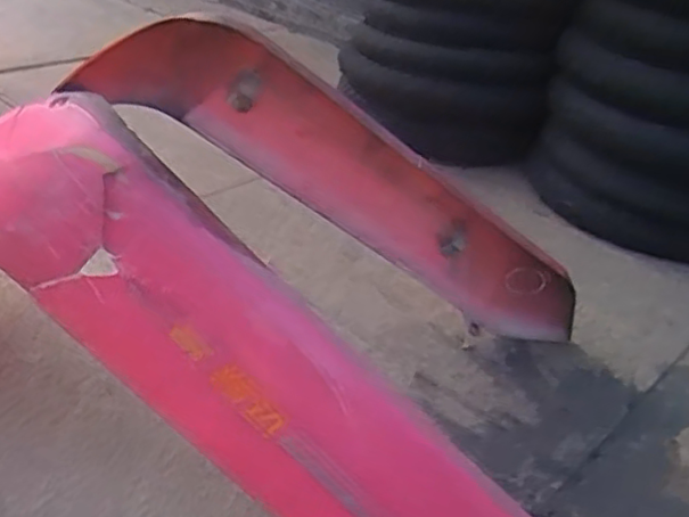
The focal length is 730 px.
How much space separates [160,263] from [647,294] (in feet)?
2.462

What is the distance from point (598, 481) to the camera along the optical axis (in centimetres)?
69.2

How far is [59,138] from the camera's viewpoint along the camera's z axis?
0.387m

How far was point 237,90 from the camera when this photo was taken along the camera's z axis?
63.8cm

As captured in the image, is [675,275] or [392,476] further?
[675,275]

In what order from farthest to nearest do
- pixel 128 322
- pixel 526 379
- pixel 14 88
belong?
pixel 14 88 → pixel 526 379 → pixel 128 322

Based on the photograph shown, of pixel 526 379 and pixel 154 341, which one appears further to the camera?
pixel 526 379

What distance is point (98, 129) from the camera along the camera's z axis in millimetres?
384

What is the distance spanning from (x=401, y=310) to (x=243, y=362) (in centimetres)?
48.0

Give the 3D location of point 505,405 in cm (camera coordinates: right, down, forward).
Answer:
(15.8, 14.6, 75.0)

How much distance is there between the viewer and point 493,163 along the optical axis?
1197mm

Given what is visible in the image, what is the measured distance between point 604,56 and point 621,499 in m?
0.634

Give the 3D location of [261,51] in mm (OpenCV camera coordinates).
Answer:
(-71, -177, 620)

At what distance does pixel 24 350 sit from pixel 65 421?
0.384 ft

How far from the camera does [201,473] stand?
1.993 feet

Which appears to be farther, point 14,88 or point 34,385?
point 14,88

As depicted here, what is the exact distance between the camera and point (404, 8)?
122.4 cm

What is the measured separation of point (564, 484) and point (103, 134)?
0.510m

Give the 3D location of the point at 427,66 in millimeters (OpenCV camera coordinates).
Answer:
(131, -305, 1177)

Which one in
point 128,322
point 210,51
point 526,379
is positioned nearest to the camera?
point 128,322

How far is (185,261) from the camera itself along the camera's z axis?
0.388 m

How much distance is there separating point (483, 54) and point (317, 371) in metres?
0.893

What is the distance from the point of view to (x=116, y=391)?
669 millimetres
